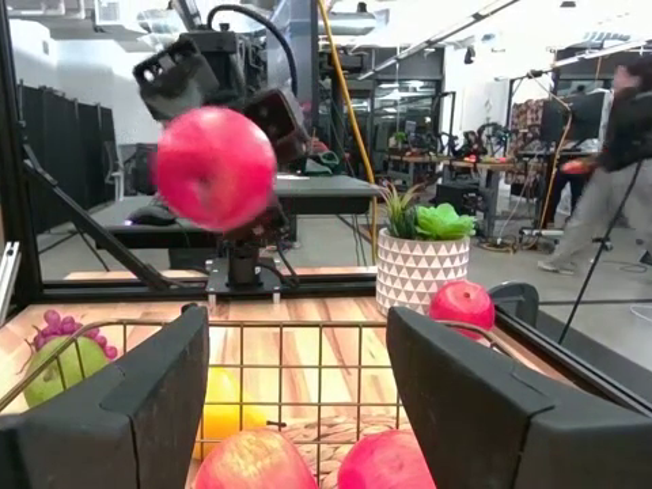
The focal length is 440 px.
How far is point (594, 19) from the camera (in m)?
4.548
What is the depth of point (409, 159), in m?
5.083
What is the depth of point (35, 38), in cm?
442.7
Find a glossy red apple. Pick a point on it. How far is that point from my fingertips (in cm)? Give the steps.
Where the fingertips would meet: pixel (308, 322), depth ~ 10.9 cm
Glossy red apple: pixel (461, 300), depth ~ 54.5 cm
Forward = object depth - fingertip depth = 54.5 - 10.9 = 43.6 cm
Right of the fingertips ~ 23.2 cm
Down from the fingertips ~ 4.8 cm
Distance = sqrt(forward**2 + right**2 + down**2) = sqrt(43.6**2 + 23.2**2 + 4.8**2) = 49.6 cm
